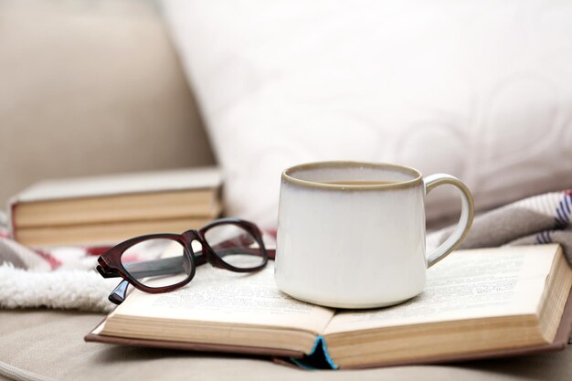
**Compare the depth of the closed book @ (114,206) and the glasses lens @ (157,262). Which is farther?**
The closed book

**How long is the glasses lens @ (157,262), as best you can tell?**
47 mm

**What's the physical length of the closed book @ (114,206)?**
183 mm

